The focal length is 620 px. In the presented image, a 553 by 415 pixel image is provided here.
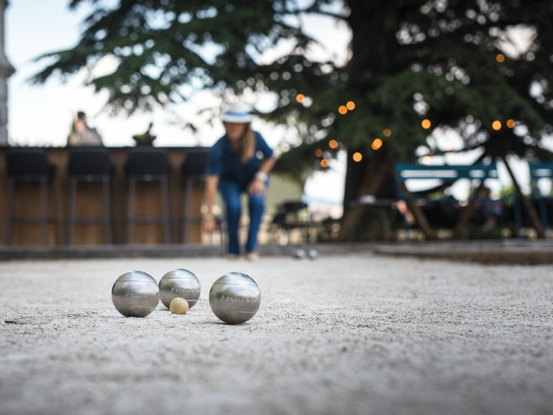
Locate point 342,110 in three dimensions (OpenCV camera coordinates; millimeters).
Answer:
(1019, -1493, 9588)

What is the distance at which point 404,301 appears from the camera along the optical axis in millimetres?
2975

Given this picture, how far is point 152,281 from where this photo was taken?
8.29 ft

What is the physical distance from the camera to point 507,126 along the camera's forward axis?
10367 millimetres

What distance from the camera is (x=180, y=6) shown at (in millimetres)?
10031

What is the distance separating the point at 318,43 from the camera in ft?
34.8

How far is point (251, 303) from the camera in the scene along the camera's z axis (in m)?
2.23

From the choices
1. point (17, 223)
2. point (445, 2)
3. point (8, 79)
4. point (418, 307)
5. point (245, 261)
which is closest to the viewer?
point (418, 307)

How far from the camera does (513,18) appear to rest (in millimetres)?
9929

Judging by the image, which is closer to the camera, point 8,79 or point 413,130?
point 413,130

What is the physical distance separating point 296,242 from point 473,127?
4079 mm

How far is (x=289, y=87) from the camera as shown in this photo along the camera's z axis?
10216mm

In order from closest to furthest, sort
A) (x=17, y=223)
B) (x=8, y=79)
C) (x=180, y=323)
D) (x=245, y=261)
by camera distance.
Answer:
(x=180, y=323) < (x=245, y=261) < (x=17, y=223) < (x=8, y=79)

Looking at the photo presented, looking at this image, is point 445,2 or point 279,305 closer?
point 279,305

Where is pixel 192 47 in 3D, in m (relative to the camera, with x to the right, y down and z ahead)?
(-1.31, -2.50, 9.71)

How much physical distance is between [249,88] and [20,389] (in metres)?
9.54

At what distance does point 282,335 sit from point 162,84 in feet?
24.7

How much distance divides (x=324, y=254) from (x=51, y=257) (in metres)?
3.52

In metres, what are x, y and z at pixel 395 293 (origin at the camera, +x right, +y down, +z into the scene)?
(0.65, 0.46, 3.39)

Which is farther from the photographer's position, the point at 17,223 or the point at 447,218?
the point at 447,218

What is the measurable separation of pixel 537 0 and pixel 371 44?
266 cm

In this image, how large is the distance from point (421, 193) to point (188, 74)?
5.34 meters

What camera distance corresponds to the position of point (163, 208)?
904 centimetres
